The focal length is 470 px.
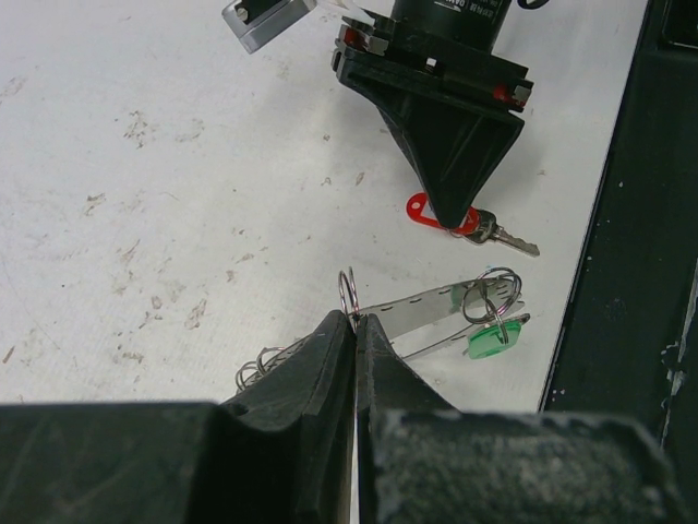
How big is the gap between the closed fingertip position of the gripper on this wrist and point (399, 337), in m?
0.151

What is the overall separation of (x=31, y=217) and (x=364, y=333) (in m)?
0.364

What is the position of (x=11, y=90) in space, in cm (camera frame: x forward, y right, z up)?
(43.3, -30.0, 15.3)

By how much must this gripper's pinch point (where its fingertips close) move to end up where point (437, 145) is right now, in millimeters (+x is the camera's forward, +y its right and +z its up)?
(107, 47, 82)

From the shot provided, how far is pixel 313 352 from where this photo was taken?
4.17 inches

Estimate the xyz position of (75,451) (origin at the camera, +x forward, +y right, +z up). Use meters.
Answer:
(0.033, -0.019, -0.013)

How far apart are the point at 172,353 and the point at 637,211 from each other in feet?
1.047

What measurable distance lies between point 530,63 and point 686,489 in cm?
29.5

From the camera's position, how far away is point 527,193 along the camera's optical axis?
1.029 ft

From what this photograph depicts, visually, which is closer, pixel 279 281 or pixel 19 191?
pixel 279 281

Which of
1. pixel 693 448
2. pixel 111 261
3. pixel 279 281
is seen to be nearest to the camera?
pixel 693 448

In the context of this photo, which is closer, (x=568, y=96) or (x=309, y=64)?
(x=568, y=96)

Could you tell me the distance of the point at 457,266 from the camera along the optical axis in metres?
0.304

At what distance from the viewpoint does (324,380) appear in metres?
0.091

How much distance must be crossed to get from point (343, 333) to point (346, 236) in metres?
0.206

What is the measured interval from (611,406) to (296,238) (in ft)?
0.732

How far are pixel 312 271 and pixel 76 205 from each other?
201 millimetres

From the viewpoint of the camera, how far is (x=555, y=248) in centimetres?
29.7

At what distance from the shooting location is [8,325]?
0.349 meters

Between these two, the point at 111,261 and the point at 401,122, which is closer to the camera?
the point at 401,122

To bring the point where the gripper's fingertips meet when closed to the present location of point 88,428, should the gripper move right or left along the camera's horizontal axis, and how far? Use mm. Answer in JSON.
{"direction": "left", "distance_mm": 20}

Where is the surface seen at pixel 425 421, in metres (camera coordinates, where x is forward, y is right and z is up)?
(0.033, 0.005, -0.011)

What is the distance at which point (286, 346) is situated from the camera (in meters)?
0.307

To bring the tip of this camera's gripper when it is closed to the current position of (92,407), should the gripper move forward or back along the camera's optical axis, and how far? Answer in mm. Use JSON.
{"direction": "back", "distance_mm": 114}

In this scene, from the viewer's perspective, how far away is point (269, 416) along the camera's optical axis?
0.070 meters

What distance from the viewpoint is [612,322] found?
276 millimetres

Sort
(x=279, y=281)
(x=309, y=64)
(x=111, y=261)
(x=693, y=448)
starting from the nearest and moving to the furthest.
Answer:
(x=693, y=448) < (x=279, y=281) < (x=111, y=261) < (x=309, y=64)
